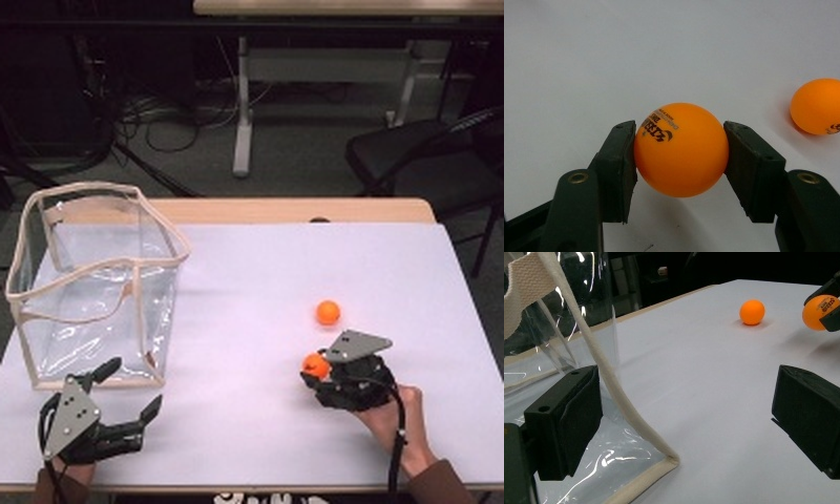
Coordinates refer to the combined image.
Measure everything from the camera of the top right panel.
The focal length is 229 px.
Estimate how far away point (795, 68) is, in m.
0.207
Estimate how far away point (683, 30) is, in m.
0.218
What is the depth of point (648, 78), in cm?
18.4
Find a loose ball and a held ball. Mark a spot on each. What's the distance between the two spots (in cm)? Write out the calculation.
Loose ball: pixel (824, 106), depth ≈ 14.6 cm
Held ball: pixel (680, 150), depth ≈ 6.7 cm
Offset in the image plane ≈ 10.1 cm
Depth offset = 14.6 - 6.7 = 7.9 cm
Distance = √(offset in the image plane² + depth offset²) = √(10.1² + 7.9²) = 12.8 cm
